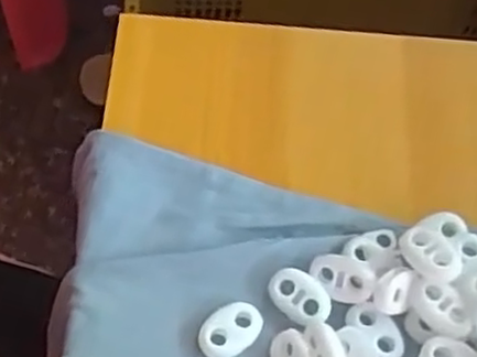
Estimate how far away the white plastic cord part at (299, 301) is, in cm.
26.7
